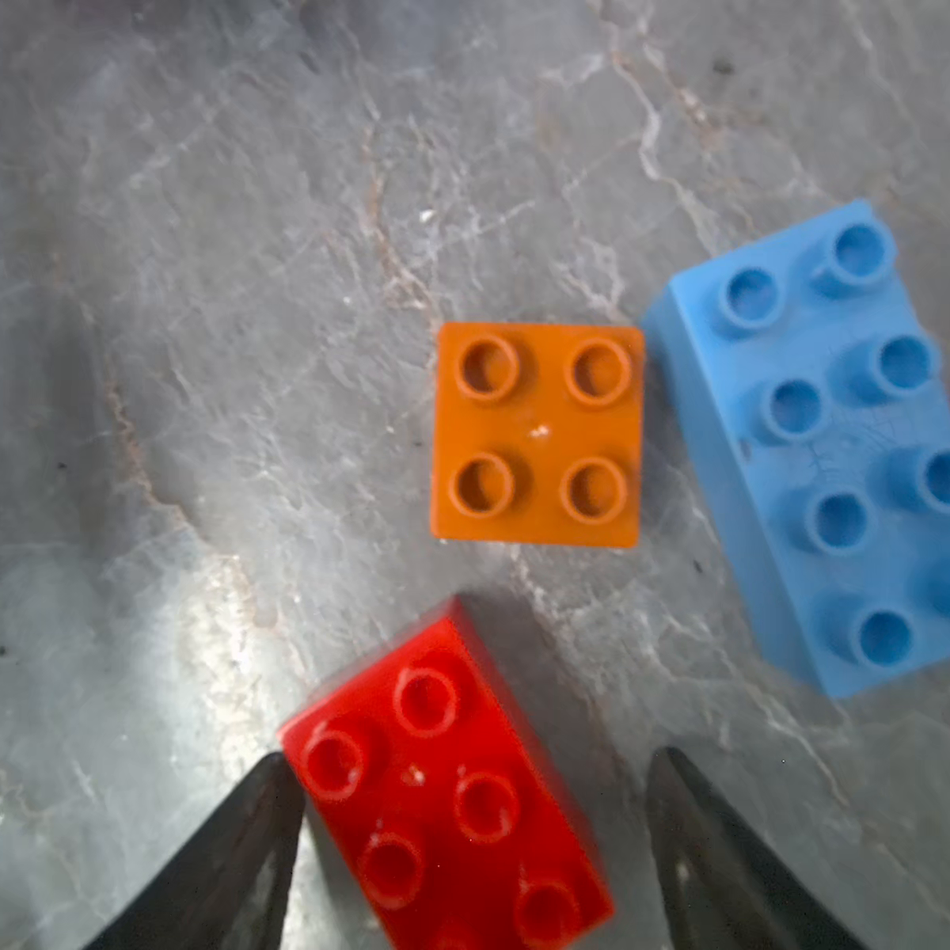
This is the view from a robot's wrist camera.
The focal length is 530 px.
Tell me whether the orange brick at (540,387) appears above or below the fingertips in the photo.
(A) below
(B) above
B
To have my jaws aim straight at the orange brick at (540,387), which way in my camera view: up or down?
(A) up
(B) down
A
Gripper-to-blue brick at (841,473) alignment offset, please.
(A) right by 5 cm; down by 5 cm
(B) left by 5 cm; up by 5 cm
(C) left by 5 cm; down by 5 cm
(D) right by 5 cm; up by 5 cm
D
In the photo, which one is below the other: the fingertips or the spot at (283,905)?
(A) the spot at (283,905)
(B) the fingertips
A
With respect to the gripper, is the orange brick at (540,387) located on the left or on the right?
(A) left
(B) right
B
